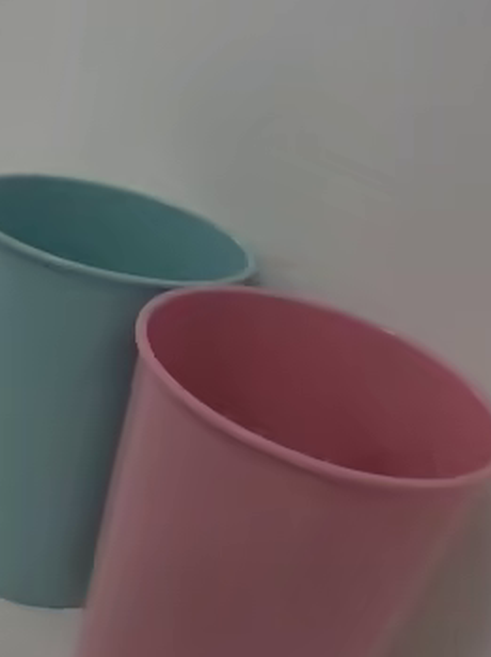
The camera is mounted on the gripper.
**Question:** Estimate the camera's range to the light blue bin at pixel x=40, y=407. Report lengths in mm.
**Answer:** 382 millimetres

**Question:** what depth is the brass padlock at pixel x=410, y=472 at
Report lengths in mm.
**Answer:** I can't see the brass padlock here.

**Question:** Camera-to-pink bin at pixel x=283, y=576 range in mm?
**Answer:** 272 millimetres

